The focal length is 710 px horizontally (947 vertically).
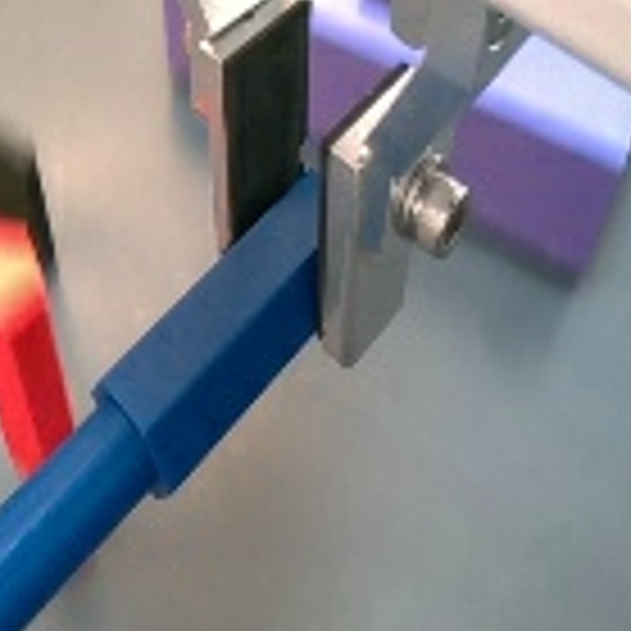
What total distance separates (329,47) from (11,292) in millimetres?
206

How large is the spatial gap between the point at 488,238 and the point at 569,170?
4.9cm

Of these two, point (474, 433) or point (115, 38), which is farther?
point (115, 38)

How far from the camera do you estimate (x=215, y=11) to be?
0.138 metres

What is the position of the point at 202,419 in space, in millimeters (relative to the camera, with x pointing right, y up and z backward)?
(-22, -15, -134)

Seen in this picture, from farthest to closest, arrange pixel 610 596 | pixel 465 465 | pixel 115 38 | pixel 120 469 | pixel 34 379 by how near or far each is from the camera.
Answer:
pixel 115 38 > pixel 465 465 > pixel 610 596 > pixel 34 379 > pixel 120 469

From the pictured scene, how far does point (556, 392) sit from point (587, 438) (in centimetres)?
2.0

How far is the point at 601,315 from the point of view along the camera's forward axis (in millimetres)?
327

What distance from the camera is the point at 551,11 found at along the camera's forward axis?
70 mm

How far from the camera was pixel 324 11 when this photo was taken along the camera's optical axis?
0.342 meters

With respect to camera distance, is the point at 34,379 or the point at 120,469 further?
the point at 34,379

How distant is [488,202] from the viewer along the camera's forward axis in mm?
336

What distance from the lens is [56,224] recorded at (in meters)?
0.333

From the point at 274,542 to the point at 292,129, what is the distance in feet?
0.429

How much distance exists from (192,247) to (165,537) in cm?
11.7

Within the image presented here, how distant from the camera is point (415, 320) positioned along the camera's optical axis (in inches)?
12.51

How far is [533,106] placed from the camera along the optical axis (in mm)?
311

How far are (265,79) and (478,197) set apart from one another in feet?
0.680

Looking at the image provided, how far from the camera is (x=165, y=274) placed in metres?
0.321

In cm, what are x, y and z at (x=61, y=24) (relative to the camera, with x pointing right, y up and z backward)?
(-15.0, 12.8, -42.2)

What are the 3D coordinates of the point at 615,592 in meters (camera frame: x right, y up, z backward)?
(0.107, -0.075, -0.254)

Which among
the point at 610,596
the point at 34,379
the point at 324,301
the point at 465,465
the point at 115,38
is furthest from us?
the point at 115,38

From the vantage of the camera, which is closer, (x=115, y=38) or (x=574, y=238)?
(x=574, y=238)
